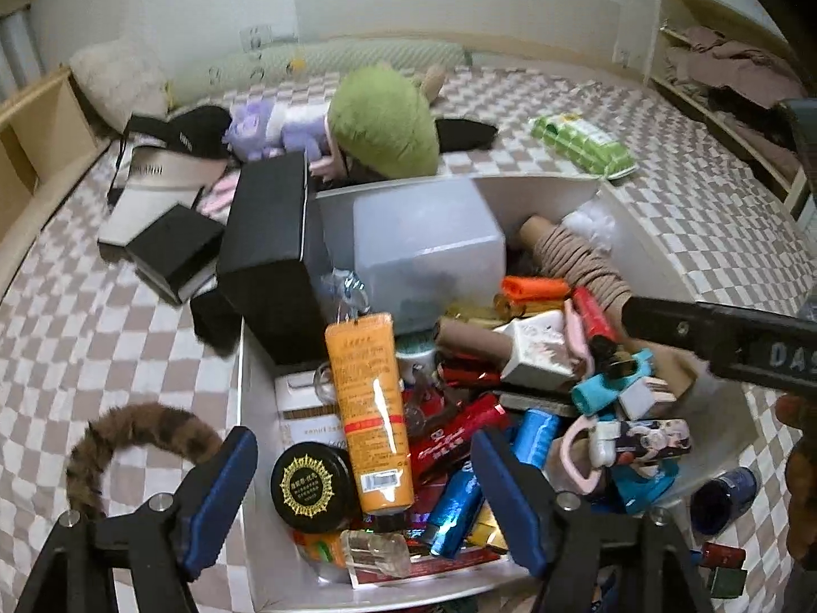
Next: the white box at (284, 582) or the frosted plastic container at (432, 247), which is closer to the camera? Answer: the white box
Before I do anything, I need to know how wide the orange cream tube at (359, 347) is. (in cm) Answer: 2.9 cm
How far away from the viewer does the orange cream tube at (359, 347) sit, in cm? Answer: 18.3 cm
